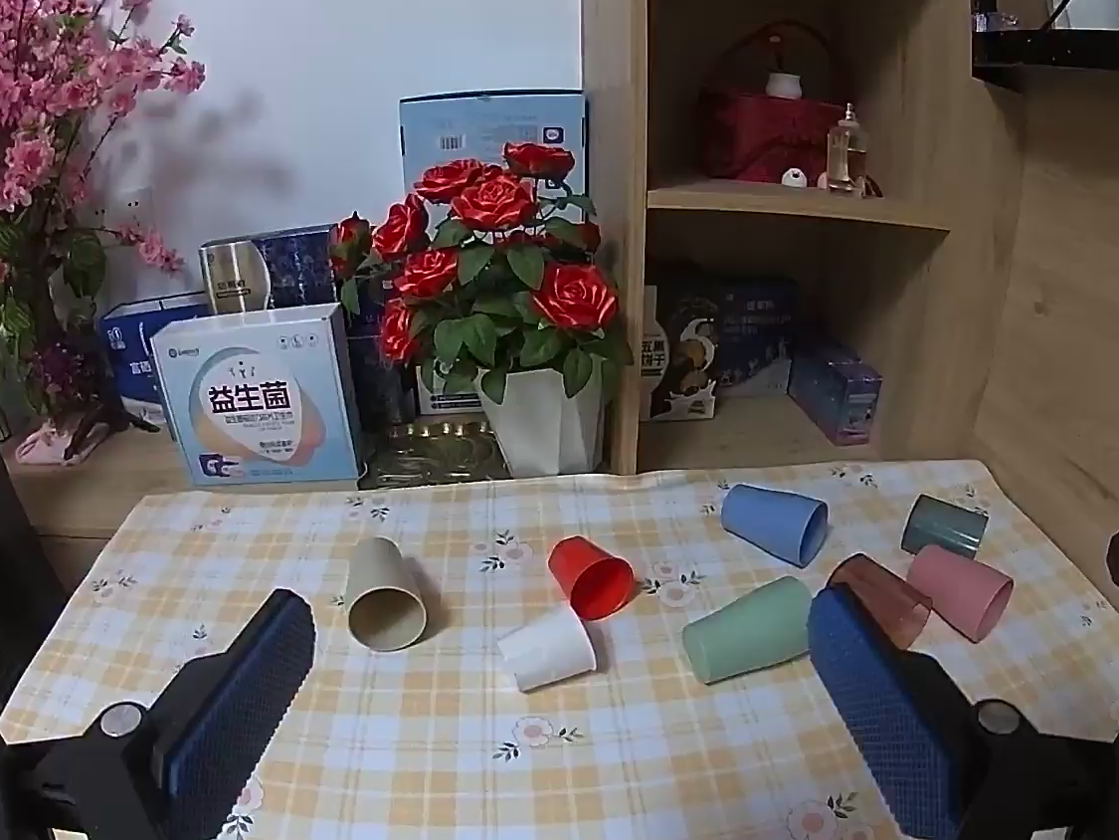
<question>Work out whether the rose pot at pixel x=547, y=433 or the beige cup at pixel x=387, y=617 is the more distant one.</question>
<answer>rose pot</answer>
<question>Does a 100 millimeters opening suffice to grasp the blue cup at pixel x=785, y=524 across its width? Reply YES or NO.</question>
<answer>YES</answer>
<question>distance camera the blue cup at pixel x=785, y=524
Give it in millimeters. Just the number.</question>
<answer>593</answer>
